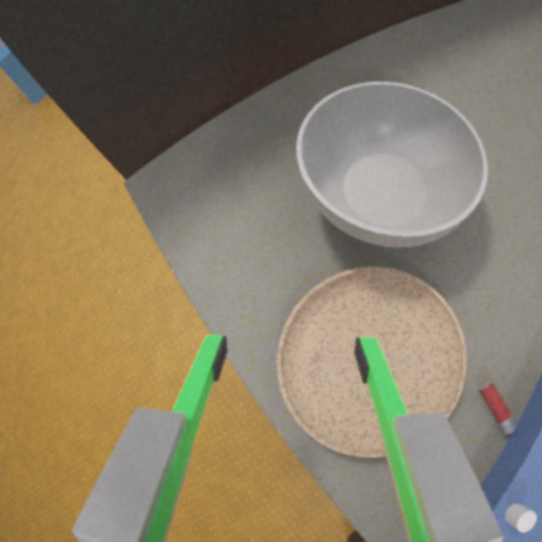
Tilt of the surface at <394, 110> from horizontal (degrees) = 70 degrees
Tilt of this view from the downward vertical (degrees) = 21 degrees
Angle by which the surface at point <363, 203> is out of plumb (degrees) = 90 degrees
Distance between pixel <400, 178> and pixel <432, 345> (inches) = 6 inches
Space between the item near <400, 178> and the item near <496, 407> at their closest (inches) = 5 inches
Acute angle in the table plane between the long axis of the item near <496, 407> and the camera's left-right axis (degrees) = 60 degrees
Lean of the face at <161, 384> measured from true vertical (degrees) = 90 degrees
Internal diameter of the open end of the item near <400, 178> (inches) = 6 inches
